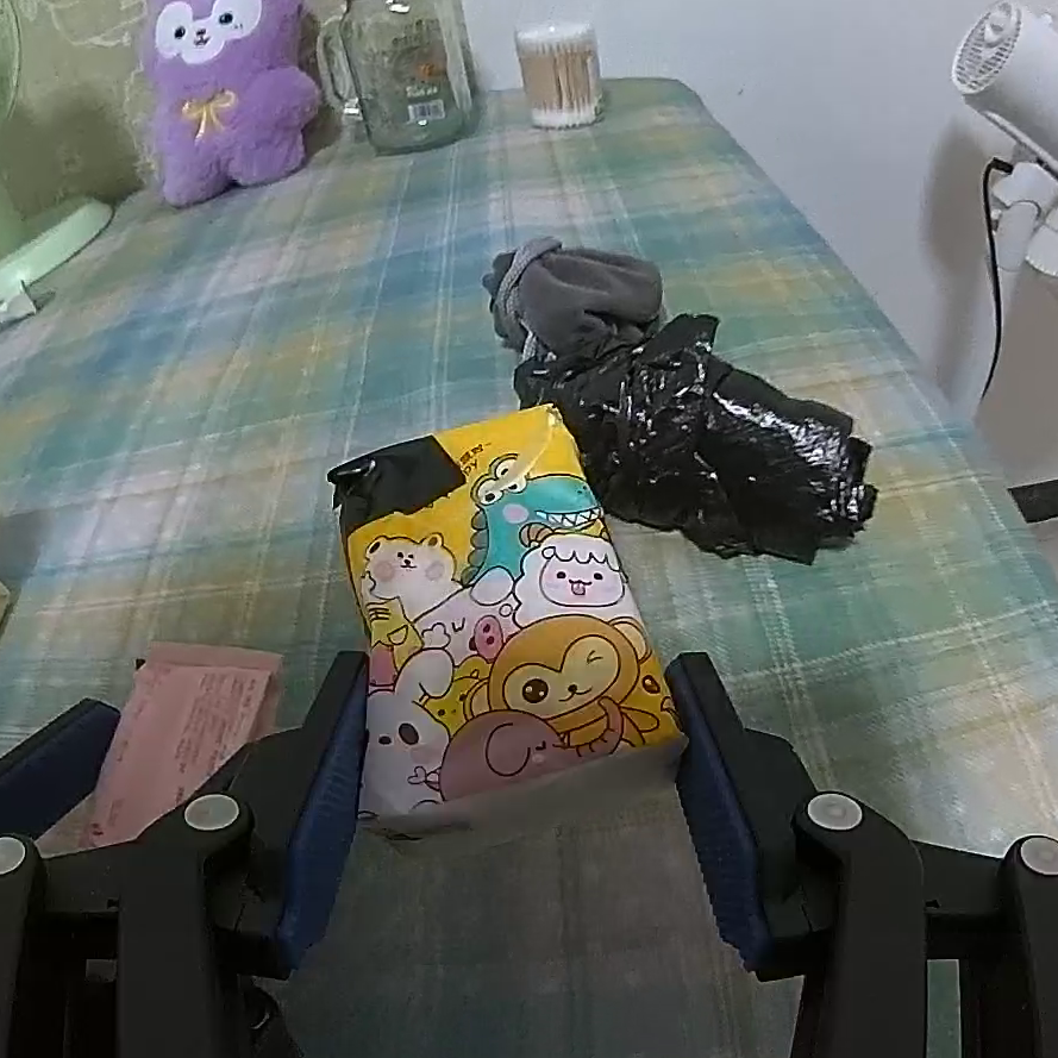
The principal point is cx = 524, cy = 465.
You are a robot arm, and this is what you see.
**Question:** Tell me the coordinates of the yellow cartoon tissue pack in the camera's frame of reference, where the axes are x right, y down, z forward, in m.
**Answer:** (-0.004, 0.019, 0.114)

